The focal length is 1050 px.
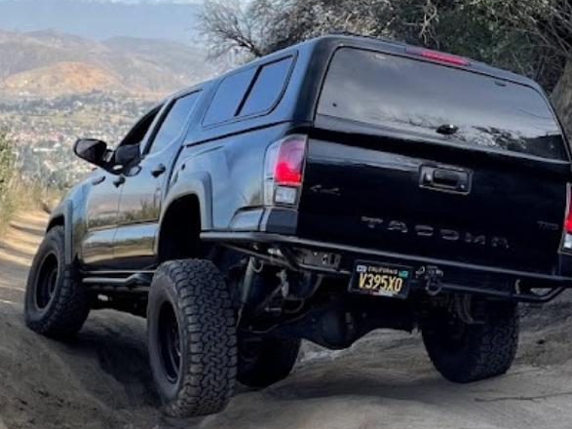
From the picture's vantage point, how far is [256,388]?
8.02m

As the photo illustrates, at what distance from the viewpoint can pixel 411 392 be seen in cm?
709

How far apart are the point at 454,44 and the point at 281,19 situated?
4924 millimetres

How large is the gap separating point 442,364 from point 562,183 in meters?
1.88

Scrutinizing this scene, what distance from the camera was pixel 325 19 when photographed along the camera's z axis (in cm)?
1594

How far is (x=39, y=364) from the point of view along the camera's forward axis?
8008 mm

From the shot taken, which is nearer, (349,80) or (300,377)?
(349,80)

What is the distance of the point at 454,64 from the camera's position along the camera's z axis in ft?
20.8

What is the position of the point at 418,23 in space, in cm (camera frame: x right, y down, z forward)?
(176, -253, 1395)

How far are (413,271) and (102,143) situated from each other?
354 cm

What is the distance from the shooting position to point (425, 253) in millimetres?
5832

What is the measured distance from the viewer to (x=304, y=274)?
587 centimetres

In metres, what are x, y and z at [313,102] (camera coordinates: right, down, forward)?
(0.15, -0.61, 5.70)

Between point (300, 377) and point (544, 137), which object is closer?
point (544, 137)

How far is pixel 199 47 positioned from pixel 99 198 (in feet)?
52.3

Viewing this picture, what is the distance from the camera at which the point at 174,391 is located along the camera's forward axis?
632cm

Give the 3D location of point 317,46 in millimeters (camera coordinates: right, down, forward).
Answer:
(179, -962, 6004)

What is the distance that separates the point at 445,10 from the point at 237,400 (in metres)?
8.09

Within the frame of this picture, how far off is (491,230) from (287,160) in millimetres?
1312

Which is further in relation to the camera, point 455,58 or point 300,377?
point 300,377

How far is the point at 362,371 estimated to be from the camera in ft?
26.8
